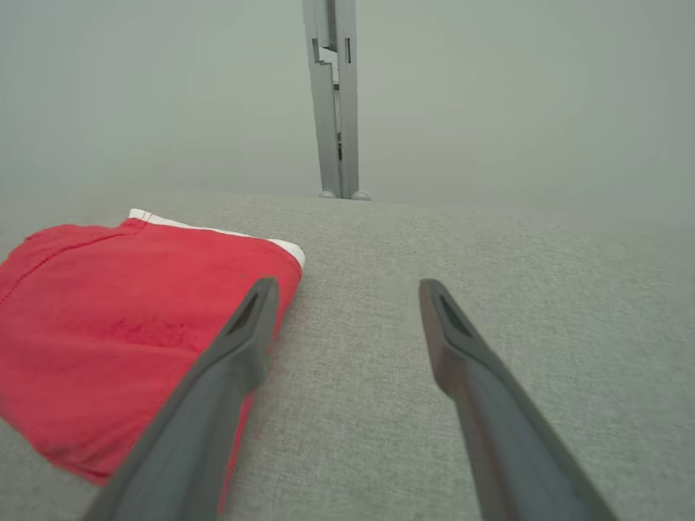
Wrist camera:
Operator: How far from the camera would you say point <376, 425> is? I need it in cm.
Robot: 18.0 centimetres
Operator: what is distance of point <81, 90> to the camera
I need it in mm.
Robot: 692 millimetres
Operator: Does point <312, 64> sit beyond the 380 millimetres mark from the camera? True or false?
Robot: True
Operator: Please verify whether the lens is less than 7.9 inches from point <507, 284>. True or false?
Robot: False
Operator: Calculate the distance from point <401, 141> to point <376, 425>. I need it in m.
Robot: 0.546 metres
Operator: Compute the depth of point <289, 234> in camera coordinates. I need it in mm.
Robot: 327 millimetres
